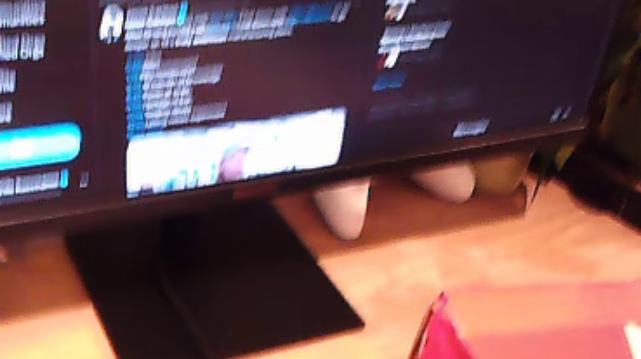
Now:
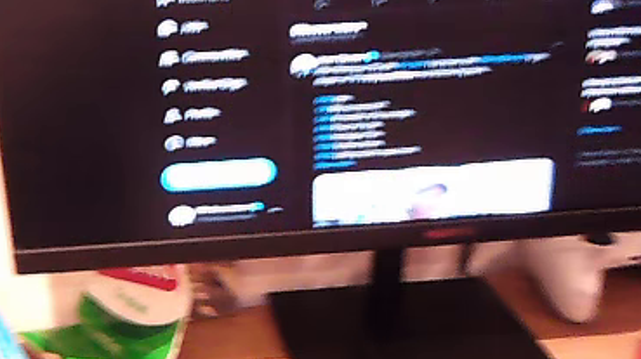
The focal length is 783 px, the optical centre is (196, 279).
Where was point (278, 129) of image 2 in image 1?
[86, 97]
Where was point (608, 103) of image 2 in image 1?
[398, 56]
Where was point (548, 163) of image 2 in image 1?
[340, 115]
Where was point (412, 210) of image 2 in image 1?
[219, 174]
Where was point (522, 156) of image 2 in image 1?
[317, 109]
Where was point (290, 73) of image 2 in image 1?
[99, 39]
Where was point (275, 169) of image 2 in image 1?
[83, 140]
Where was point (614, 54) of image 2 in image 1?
[408, 10]
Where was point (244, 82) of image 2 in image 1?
[45, 47]
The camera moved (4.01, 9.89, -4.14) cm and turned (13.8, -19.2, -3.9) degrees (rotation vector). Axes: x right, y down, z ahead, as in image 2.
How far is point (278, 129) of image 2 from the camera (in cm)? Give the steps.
In image 1: (86, 97)
Lens distortion: small
Without the rotation = (86, 97) rotated by (-13.8, 19.2, 3.9) degrees = (358, 291)
Disparity in y = 291 − 129 = 162 px
Pixels from centre = 291 − 279 = 12 px
Depth = (focal length × move down − pixels from centre × move ahead) / disparity = (783 × 9.89 − 12 × (-4.14)) / 162 = (7743.87 − (-49.68)) / 162 = 7793.55 / 162 = 48.1 cm
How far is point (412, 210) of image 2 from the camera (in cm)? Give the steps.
In image 1: (219, 174)
Lens distortion: small
Without the rotation = (219, 174) rotated by (-13.8, 19.2, 3.9) degrees = (496, 376)
Disparity in y = 376 − 210 = 166 px
Pixels from centre = 376 − 279 = 97 px
Depth = (focal length × move down − pixels from centre × move ahead) / disparity = (783 × 9.89 − 97 × (-4.14)) / 166 = (7743.87 − (-401.58)) / 166 = 8145.45 / 166 = 49.1 cm
